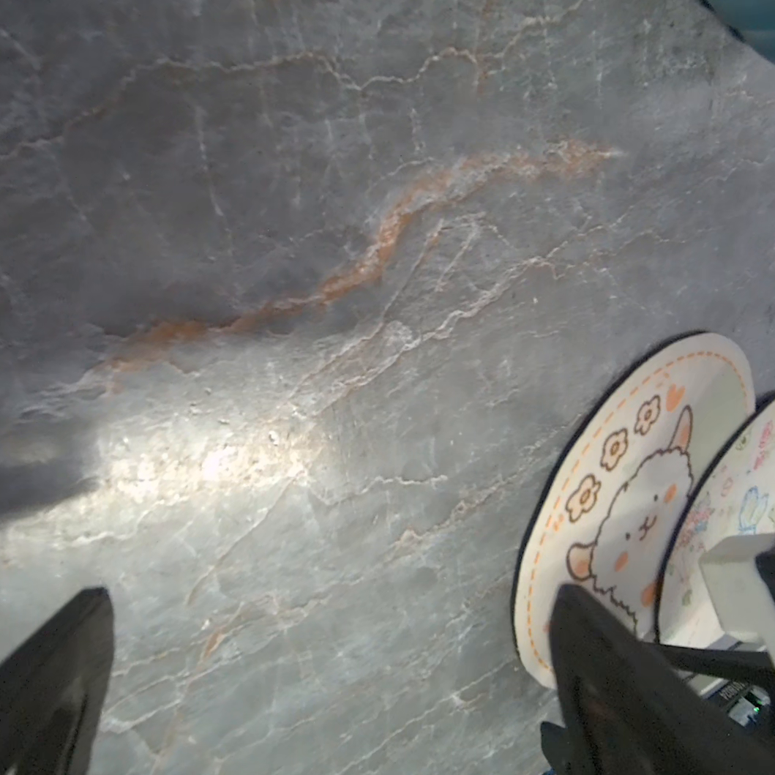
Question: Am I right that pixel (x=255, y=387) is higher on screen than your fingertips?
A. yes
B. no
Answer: A

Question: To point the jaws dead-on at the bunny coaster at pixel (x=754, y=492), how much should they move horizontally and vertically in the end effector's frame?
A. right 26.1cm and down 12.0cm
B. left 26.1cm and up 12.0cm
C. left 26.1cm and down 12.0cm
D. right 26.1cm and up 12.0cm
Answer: A

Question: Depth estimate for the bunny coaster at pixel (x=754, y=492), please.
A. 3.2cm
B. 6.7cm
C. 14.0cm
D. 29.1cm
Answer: D

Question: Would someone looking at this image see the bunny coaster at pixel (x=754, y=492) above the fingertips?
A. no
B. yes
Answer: B

